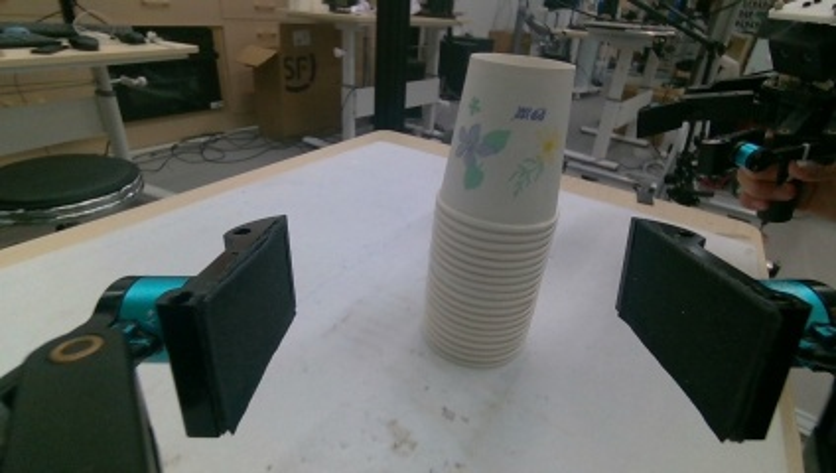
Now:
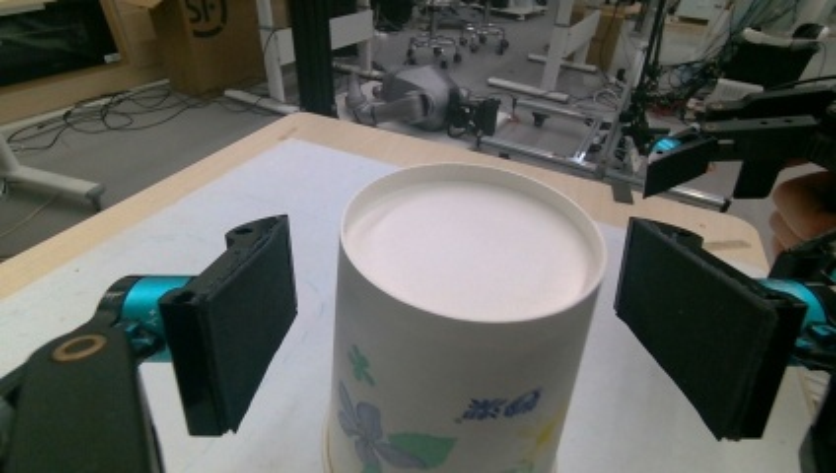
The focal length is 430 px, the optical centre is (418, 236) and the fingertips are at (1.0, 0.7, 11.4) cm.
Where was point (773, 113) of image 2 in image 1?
[728, 89]
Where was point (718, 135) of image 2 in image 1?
[689, 101]
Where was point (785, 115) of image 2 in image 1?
[735, 90]
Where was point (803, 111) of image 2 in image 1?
[747, 88]
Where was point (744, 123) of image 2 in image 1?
[707, 94]
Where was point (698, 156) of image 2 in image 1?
[677, 114]
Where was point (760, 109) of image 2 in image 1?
[719, 87]
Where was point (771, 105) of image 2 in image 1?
[728, 85]
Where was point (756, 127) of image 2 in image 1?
[713, 96]
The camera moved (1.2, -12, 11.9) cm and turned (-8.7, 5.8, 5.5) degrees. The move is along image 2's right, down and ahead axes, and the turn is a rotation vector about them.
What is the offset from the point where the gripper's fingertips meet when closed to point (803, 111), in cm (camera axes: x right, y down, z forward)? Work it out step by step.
Match in image 1: (747, 88)
Lens distortion: small
Corrected for the turn = (747, 88) rotated by (8.7, -5.8, -5.5) degrees = (684, -6)
Parallax in x = 684 - 803 = -119 px
Pixels from centre = 684 - 418 = 266 px
Depth = (focal length × move right - pixels from centre × move ahead) / parallax = (430 × 1.2 - 266 × 11.9) / (-119) = (516 - 3165.4) / (-119) = -2649.4 / (-119) = 22.3 cm
Right of the camera ≈ 20.2 cm
Down from the camera ≈ -6.6 cm
Offset = (right, down, depth) - fingertips = (20.2, -6.6, 22.3) - (1.0, 0.7, 11.4) = (19.2, -7.3, 10.9) cm
Between the fingers? no
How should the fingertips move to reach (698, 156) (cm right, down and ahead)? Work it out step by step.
Match in image 1: (677, 114)
Lens distortion: small
Corrected for the turn = (677, 114) rotated by (8.7, -5.8, -5.5) degrees = (618, 26)
Parallax in y = 26 - 156 = -130 px
Pixels from centre = 26 - 236 = -210 px
Depth = (focal length × move down - pixels from centre × move ahead) / parallax = (430 × (-12) - (-210) × 11.9) / (-130) = (-5160 - (-2499)) / (-130) = -2661 / (-130) = 20.5 cm
Right of the camera ≈ 13.5 cm
Down from the camera ≈ -3.8 cm
Offset = (right, down, depth) - fingertips = (13.5, -3.8, 20.5) - (1.0, 0.7, 11.4) = (12.5, -4.5, 9.1) cm
Between the fingers? no
